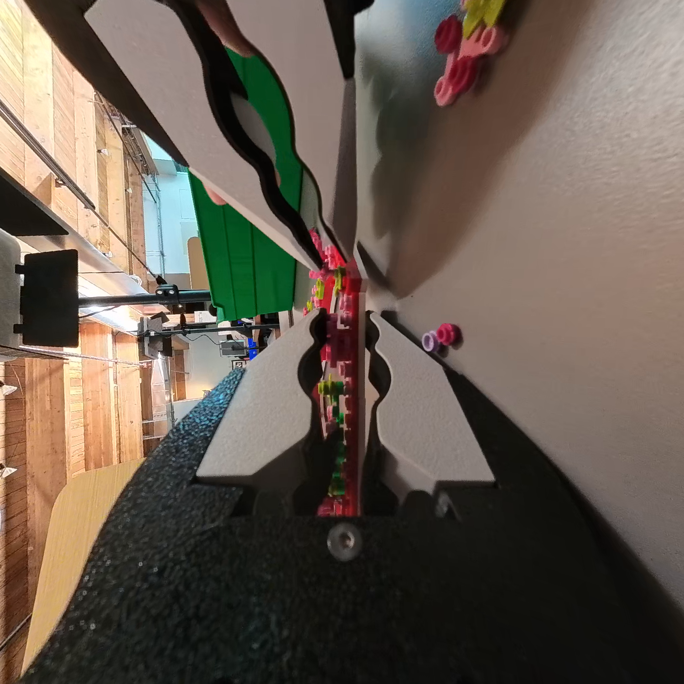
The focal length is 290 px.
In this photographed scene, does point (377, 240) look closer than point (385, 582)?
No

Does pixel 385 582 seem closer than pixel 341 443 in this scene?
Yes

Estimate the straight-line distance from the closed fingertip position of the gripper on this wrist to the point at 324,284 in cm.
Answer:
5.8

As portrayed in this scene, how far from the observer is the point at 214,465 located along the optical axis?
0.066 m

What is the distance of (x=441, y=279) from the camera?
0.101 metres

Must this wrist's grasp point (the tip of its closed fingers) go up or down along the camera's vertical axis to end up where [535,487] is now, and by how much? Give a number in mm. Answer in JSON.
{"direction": "down", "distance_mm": 47}

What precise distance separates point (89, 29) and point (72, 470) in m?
5.683

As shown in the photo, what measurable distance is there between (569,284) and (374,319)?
7.0 centimetres

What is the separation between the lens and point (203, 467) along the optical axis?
65 millimetres

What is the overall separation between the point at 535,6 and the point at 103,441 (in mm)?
6261

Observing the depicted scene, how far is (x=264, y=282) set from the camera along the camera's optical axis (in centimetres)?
36.0

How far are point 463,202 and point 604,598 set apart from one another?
94 millimetres

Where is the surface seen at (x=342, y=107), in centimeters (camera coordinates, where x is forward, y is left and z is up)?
(9.0, 0.0, 7.4)

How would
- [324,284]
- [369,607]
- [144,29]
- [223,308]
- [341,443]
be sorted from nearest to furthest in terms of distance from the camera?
[369,607] < [144,29] < [341,443] < [324,284] < [223,308]

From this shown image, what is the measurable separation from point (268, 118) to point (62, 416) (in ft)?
16.171

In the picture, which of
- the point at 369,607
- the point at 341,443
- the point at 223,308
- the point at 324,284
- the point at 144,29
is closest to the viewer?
the point at 369,607

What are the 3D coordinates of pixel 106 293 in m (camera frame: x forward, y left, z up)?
(4.445, 3.645, 0.759)

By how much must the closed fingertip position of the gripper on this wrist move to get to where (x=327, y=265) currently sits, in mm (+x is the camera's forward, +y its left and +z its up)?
(8, 8, 28)

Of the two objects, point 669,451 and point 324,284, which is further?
point 324,284

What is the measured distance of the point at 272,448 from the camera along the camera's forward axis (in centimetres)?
6.9

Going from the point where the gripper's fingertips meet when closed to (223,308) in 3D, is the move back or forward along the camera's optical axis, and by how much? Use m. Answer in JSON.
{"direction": "forward", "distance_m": 0.213}

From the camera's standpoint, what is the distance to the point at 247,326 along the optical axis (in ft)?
5.187

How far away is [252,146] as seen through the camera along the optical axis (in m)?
0.110

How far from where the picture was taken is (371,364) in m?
0.108

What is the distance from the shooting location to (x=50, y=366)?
3.621 meters

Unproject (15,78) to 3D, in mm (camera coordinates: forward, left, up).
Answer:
(3707, 4214, 3399)

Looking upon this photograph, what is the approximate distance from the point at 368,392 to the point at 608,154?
0.449ft
